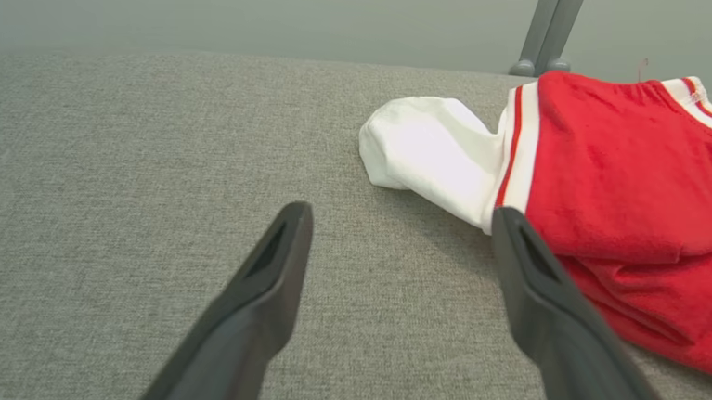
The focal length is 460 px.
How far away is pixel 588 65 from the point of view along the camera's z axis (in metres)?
0.65

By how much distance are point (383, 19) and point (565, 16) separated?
0.25 meters

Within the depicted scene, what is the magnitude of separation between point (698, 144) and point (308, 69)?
249 mm

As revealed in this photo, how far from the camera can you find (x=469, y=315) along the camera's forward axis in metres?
0.19

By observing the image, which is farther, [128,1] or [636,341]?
[128,1]

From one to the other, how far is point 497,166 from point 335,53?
445 mm

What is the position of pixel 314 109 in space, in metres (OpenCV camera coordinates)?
(-0.026, -0.058, 0.293)

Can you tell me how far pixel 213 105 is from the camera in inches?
11.36

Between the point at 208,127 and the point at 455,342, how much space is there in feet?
0.60

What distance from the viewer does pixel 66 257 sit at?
198 millimetres

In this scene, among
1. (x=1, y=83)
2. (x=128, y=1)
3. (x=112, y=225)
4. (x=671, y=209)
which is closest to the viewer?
(x=671, y=209)

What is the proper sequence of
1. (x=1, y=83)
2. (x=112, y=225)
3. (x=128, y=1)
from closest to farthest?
1. (x=112, y=225)
2. (x=1, y=83)
3. (x=128, y=1)

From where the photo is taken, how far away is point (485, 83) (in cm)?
34.7

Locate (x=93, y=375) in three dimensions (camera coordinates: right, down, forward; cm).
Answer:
(-9.3, 6.2, 16.4)

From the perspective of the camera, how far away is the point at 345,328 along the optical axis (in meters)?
0.18

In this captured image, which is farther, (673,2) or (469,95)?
(673,2)

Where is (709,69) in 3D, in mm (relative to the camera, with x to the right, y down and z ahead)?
(548, -204, 648)

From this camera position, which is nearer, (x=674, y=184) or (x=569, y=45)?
(x=674, y=184)

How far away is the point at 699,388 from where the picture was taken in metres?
0.17

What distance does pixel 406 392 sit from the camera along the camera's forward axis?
166 mm

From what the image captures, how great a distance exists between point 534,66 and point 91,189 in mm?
599

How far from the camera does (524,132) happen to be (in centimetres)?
19.8

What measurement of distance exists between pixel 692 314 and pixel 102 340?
0.735 ft
